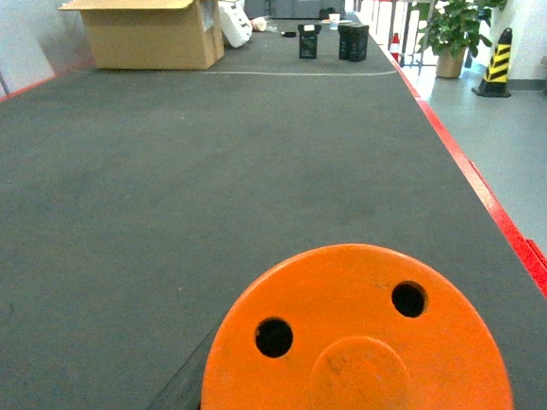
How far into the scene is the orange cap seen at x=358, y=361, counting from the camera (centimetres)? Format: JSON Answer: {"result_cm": 7}
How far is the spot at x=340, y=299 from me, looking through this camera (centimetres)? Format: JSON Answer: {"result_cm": 7}
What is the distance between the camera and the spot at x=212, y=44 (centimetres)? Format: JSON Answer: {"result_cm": 152}
